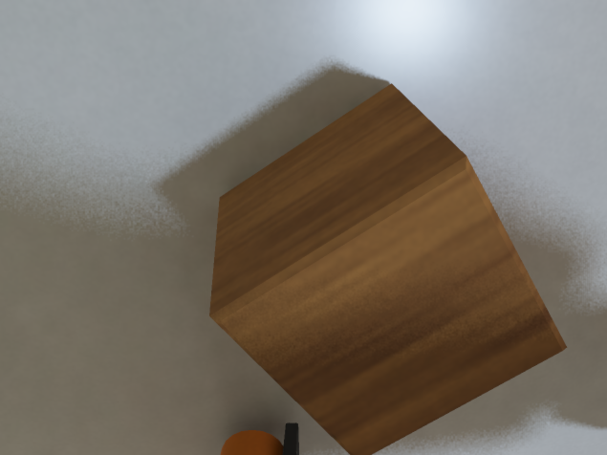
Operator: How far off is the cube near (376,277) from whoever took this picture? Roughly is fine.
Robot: 0.05m
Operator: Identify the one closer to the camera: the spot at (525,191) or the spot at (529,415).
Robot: The spot at (525,191)
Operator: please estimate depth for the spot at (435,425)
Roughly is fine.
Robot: 0.09m
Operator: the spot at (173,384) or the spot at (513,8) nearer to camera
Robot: The spot at (513,8)
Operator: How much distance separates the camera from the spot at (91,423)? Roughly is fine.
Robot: 0.08m
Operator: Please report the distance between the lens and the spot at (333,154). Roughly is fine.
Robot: 0.06m
